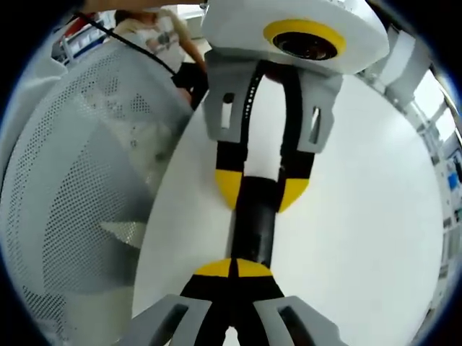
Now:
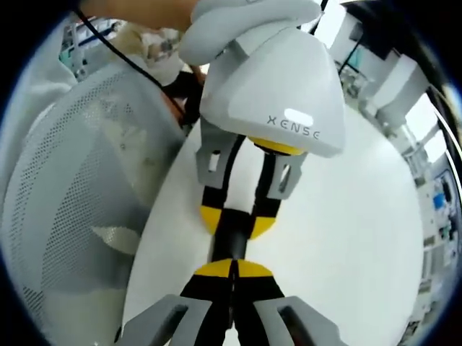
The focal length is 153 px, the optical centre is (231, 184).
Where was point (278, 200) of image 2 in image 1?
[311, 154]
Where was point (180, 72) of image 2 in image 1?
[182, 63]
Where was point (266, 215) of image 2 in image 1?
[297, 176]
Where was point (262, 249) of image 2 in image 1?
[293, 225]
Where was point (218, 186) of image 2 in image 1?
[235, 139]
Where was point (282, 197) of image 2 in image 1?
[315, 150]
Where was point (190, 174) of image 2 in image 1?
[201, 145]
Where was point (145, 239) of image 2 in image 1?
[151, 226]
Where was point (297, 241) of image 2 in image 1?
[331, 214]
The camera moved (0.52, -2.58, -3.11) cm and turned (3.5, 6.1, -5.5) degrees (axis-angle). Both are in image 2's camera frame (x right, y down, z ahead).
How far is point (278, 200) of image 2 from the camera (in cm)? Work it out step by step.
In image 1: (311, 154)
Lens distortion: too large to triangulate
Depth by eye ≈ 13.9 cm
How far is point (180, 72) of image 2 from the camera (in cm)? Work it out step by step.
In image 1: (182, 63)
Lens distortion: too large to triangulate
Depth by eye ≈ 71.9 cm
